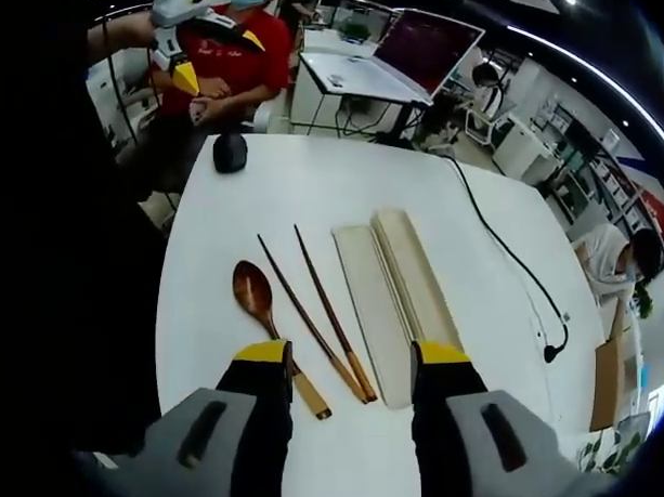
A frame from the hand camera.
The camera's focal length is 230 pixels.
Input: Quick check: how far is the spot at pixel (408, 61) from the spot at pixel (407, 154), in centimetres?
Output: ~28.7 centimetres
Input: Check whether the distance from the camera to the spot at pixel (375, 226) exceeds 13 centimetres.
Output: yes
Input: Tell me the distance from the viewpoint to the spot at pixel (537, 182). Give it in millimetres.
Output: ~2649 millimetres
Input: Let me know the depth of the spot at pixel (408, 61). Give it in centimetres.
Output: ~43.4 centimetres
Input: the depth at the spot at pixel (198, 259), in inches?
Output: ~9.6 inches
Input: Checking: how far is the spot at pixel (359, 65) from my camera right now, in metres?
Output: ~0.495 metres
